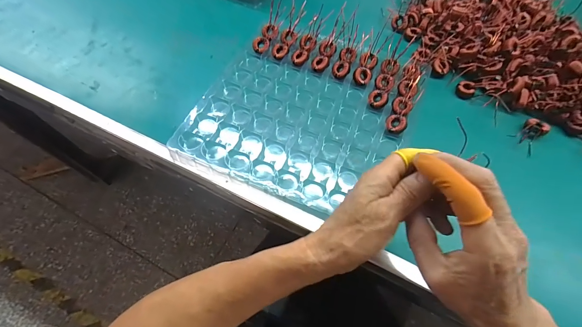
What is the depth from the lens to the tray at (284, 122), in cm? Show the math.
Edge pixels: (204, 92), (382, 159)
Real size across the view ≈ 26.4 cm
Apparent size = √((382 - 204)² + (159 - 92)²) = 190 px
Focal length ≈ 290 px
Depth = focal length · real size / apparent size = 290 · 26.4 / 190 = 40.3 cm
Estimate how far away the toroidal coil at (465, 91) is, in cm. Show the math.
Edge pixels: (455, 90), (476, 90)
Real size across the view ≈ 3.1 cm
Apparent size = 476 - 455 = 21 px
Depth = focal length · real size / apparent size = 290 · 3.1 / 21 = 42.8 cm
